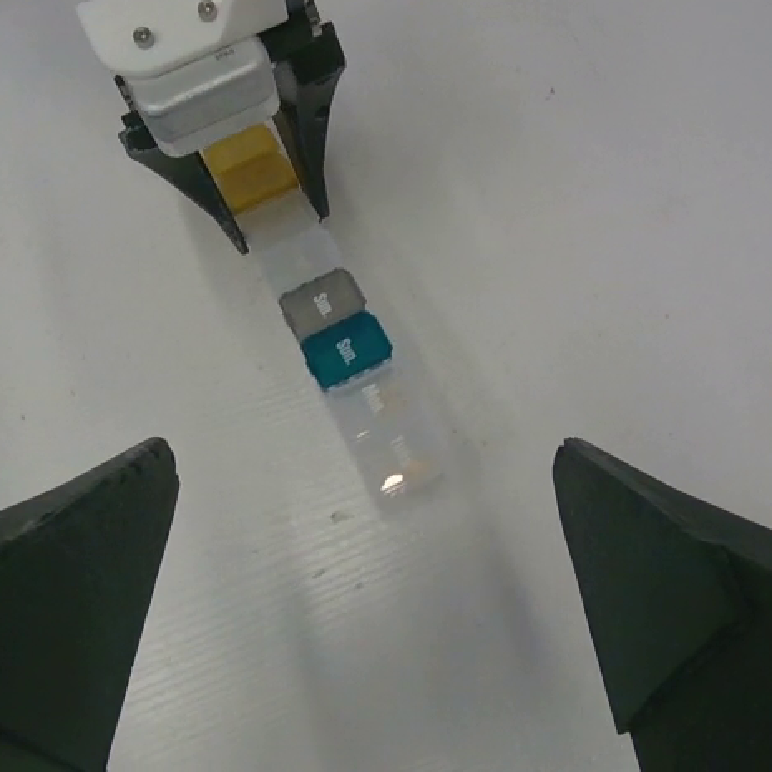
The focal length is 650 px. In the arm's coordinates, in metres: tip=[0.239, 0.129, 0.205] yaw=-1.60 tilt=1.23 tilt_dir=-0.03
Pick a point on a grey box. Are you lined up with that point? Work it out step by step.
Grey box: pixel (327, 299)
Going straight down, the gripper lands at: (370, 542)
Error right in the image ~ -0.021 m
Error up in the image ~ 0.112 m
Image right, in the arm's axes = (cos(yaw), sin(yaw)) = (cos(-1.60), sin(-1.60)) = (-0.029, -1.000)
Image up, in the arm's axes = (-sin(yaw), cos(yaw)) = (1.000, -0.029)
Move = error right * image right + error up * image up = -0.021 * (-0.029, -1.000) + 0.112 * (1.000, -0.029) = (0.113, 0.018) m
Target = tip + move = (0.239, 0.129) + (0.113, 0.018) = (0.352, 0.147) m
Distance to move = sqrt(0.113**2 + 0.018**2) = 0.114 m
Lined up (within 0.02 m)? 0.114 >= 0.02, so no
